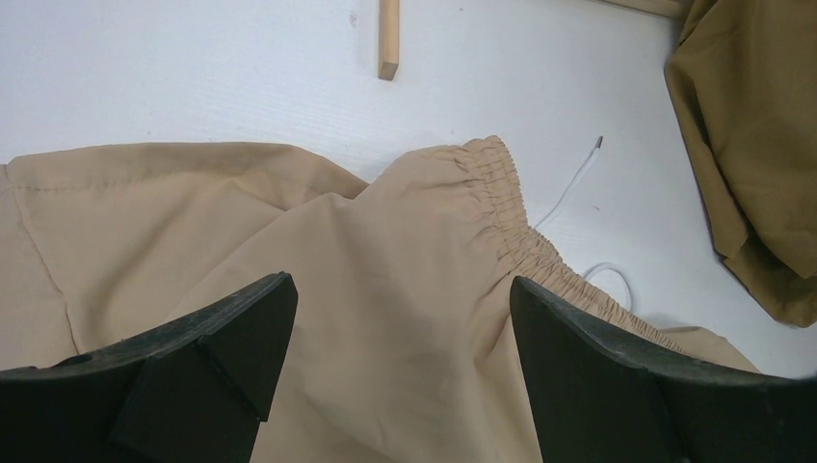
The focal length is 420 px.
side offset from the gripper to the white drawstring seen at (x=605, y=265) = Right by 17.4 centimeters.
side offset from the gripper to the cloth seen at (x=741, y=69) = Right by 30.7 centimeters.
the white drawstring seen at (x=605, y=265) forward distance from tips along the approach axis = 13.5 centimeters.
